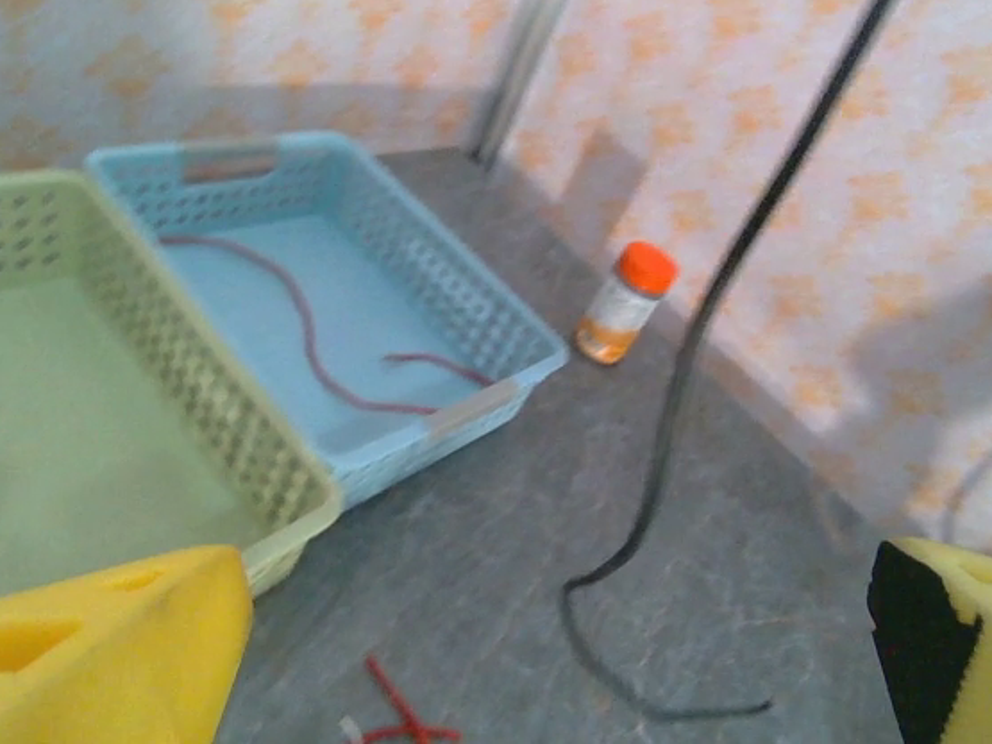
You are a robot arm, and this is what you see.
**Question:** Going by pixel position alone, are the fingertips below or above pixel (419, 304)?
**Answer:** below

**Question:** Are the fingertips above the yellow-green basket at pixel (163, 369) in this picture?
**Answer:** no

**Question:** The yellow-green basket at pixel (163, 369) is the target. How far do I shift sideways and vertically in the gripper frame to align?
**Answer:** left: 9.6 in; down: 5.8 in

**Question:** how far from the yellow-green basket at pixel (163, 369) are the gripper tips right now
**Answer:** 16.4 in

